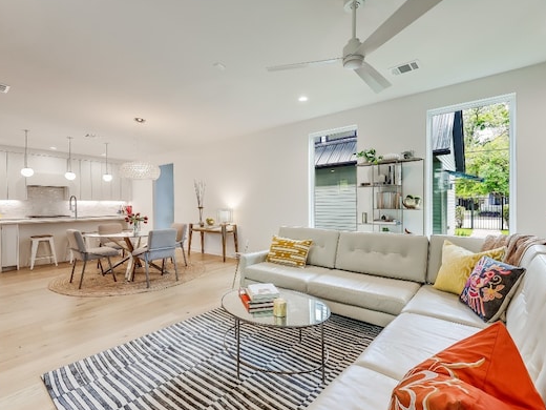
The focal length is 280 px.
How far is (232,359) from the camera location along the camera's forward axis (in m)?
2.16

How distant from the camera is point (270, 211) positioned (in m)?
5.55

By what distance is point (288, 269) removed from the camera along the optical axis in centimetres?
318

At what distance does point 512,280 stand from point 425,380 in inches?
63.0

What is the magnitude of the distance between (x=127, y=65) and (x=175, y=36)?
815mm

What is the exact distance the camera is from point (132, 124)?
4.98 meters

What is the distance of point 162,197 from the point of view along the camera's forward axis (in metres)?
8.34

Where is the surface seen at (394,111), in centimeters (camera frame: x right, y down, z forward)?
(176, -136, 425)

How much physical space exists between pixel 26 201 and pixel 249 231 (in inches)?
227

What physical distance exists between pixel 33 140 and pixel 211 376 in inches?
270

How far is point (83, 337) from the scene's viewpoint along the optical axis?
2.44 meters

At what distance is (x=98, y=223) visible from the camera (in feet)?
20.0

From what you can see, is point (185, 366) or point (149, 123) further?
point (149, 123)

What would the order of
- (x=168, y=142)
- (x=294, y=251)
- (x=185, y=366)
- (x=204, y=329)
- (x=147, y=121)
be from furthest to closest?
(x=168, y=142), (x=147, y=121), (x=294, y=251), (x=204, y=329), (x=185, y=366)

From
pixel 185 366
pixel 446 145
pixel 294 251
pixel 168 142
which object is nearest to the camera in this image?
pixel 185 366

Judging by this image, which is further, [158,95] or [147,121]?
[147,121]

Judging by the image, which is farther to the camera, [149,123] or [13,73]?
[149,123]

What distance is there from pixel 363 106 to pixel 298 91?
126 centimetres

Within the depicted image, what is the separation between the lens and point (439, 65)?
325cm

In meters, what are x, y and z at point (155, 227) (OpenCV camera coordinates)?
(-3.51, 0.67, 8.24)

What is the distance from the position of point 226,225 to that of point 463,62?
4.56 m

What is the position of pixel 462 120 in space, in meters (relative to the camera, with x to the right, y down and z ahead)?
(2.55, -1.14, 3.97)

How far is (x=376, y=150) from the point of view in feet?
14.4
